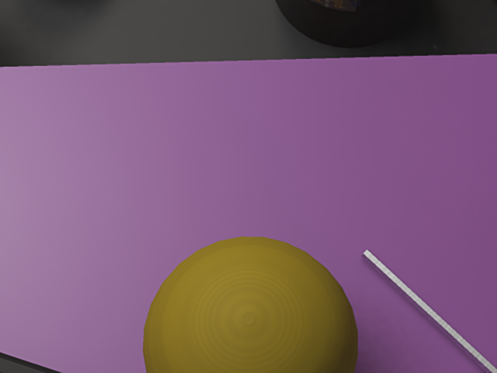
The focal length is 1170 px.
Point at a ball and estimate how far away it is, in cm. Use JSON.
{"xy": [250, 313], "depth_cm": 28.4}
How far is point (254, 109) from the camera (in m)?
0.36
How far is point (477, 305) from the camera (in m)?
0.34
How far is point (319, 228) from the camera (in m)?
0.35
